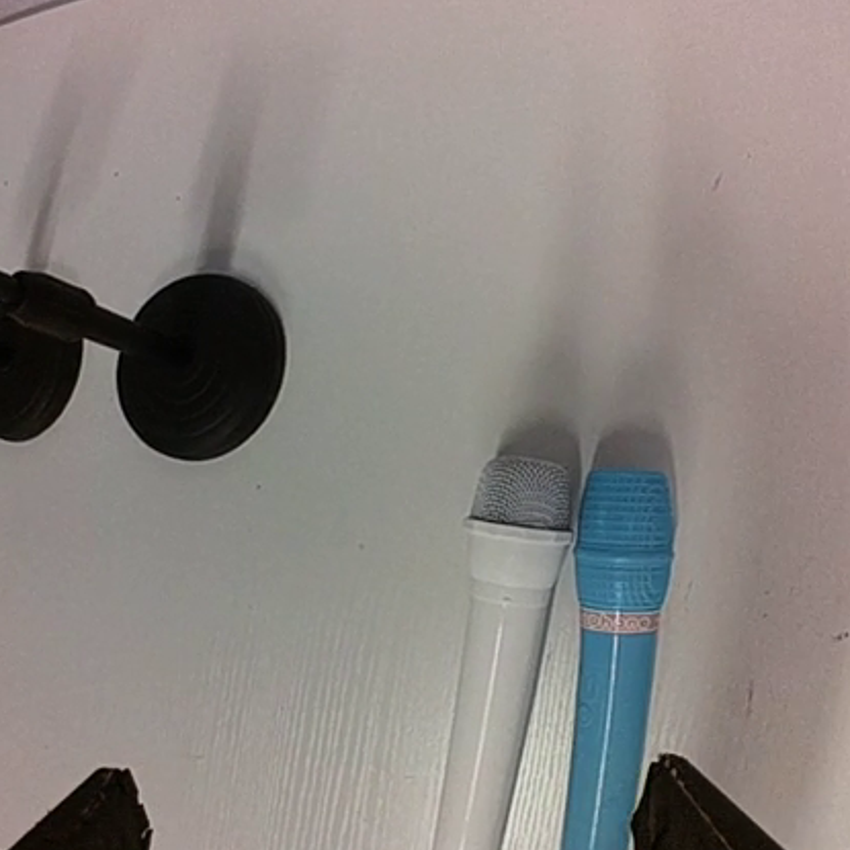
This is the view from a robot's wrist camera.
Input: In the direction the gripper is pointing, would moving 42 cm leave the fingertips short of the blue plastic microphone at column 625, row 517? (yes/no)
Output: No.
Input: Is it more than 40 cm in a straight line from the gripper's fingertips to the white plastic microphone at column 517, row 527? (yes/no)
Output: No.
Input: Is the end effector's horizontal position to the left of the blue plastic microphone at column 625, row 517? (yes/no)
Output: Yes.
